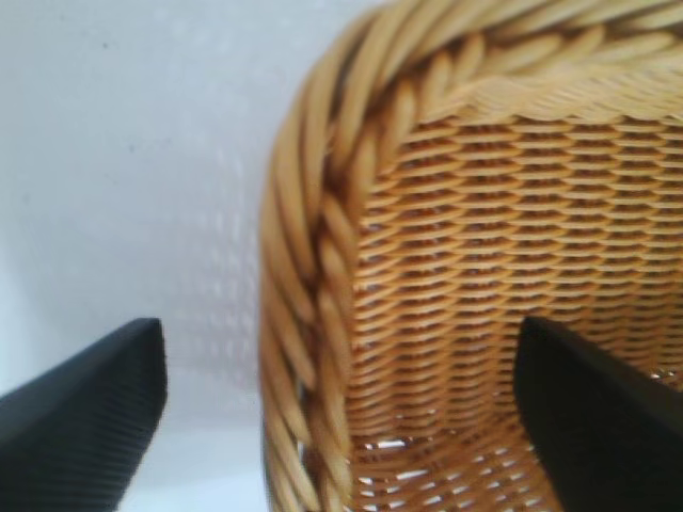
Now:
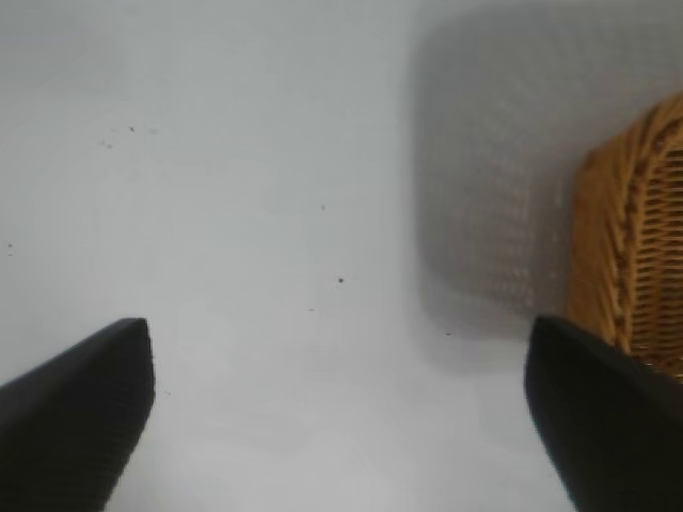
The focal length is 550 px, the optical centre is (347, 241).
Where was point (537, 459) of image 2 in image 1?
out of view
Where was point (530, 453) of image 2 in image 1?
out of view
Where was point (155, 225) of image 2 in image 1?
out of view
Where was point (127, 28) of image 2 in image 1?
out of view
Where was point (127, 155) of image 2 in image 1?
out of view
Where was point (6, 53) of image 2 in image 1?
out of view
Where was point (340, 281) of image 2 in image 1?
out of view
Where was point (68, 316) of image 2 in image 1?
out of view
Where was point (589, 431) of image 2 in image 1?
on the gripper
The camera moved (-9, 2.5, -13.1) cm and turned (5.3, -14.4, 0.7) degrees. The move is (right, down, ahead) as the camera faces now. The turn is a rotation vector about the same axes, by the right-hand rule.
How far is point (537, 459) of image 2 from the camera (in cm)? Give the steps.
Same point in image 1: out of view, so can't triangulate
Depth by eye ≈ 35.2 cm
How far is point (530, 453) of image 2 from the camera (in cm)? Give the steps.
Same point in image 1: out of view, so can't triangulate
Depth by eye ≈ 35.0 cm
